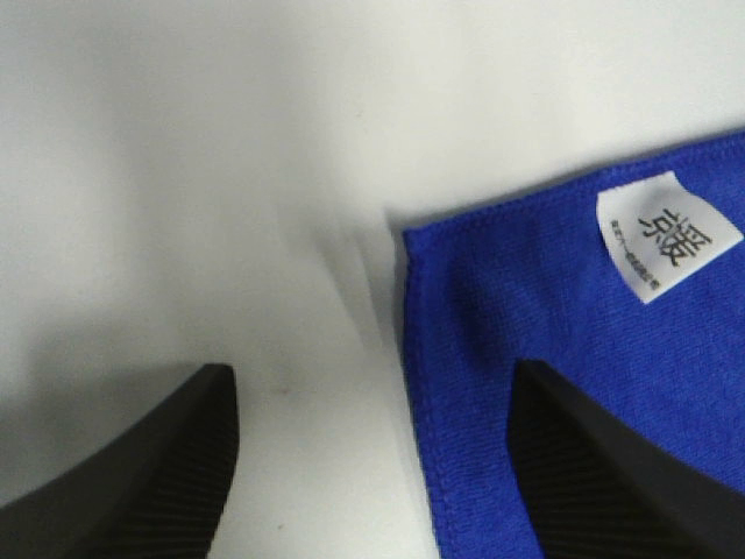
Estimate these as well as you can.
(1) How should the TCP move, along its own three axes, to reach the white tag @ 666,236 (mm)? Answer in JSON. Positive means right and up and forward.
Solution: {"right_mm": 71, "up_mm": 27, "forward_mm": 28}
